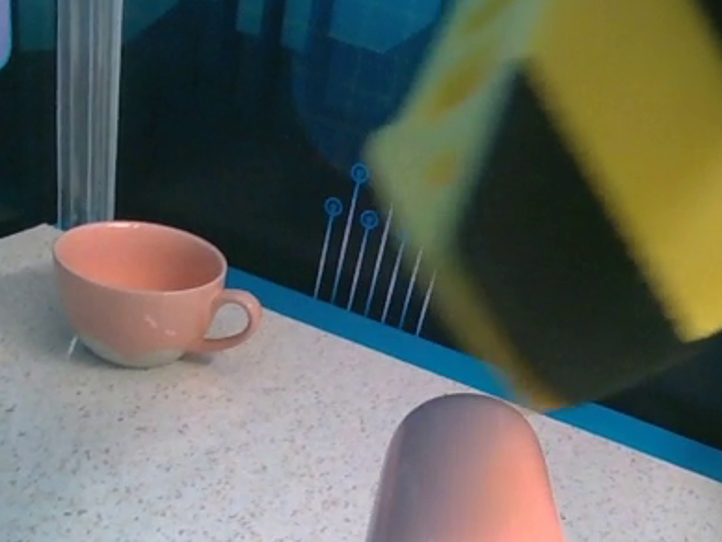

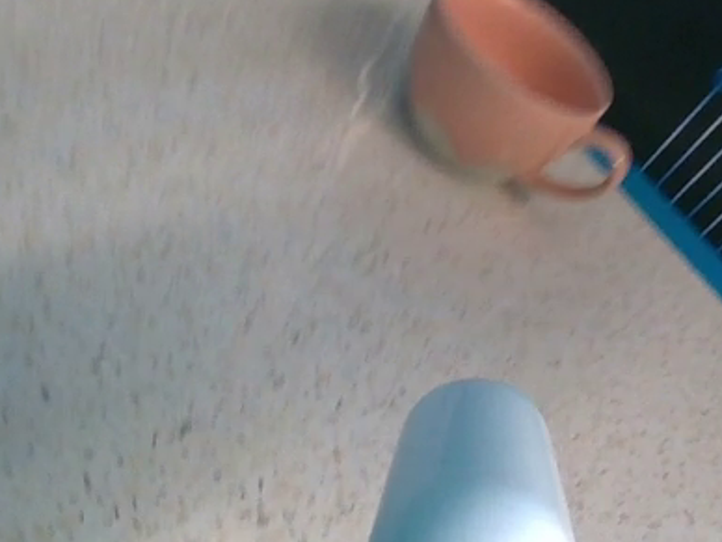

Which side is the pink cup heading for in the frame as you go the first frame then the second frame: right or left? right
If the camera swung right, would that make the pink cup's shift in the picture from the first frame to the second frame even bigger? no
